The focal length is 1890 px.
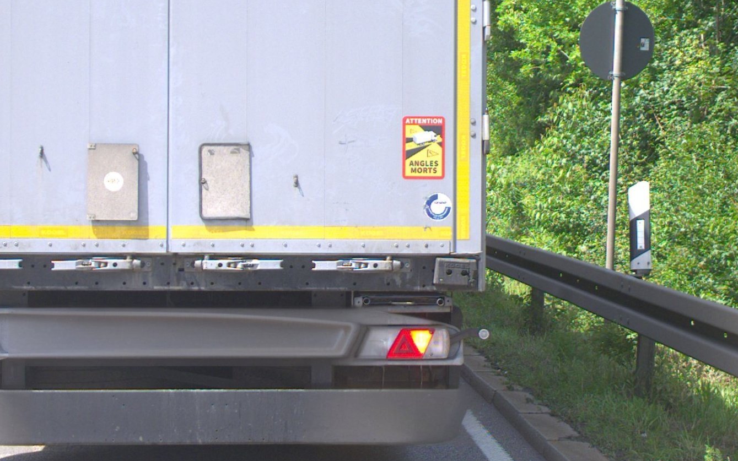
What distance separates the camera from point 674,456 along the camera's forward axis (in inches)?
358

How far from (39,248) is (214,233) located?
30.0 inches

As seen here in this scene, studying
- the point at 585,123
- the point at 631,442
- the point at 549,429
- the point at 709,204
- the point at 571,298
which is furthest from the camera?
the point at 585,123

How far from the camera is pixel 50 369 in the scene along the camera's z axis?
27.5ft

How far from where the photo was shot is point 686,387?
11060 millimetres

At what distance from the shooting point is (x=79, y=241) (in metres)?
7.44

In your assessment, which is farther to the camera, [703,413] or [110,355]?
[703,413]

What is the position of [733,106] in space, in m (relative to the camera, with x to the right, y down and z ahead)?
(3.76, -1.27, 19.64)

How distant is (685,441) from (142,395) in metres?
2.82

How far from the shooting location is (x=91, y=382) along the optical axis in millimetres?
8416

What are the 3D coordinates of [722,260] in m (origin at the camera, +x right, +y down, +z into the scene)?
(3.28, 0.28, 17.67)

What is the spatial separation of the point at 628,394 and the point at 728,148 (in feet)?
23.7

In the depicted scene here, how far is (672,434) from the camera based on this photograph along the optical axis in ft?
32.3

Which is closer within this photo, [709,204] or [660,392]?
[660,392]

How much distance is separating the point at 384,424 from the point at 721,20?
46.7ft

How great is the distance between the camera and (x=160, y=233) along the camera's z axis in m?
7.43

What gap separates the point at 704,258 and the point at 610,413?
499cm

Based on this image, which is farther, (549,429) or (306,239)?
(549,429)

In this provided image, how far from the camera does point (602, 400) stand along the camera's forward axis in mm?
10914

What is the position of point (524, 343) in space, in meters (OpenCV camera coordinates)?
(1.15, 0.83, 13.98)

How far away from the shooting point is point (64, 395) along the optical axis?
27.4 ft

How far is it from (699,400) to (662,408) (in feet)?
2.35

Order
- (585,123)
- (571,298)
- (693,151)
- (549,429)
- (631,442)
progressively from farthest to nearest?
(585,123)
(693,151)
(571,298)
(549,429)
(631,442)
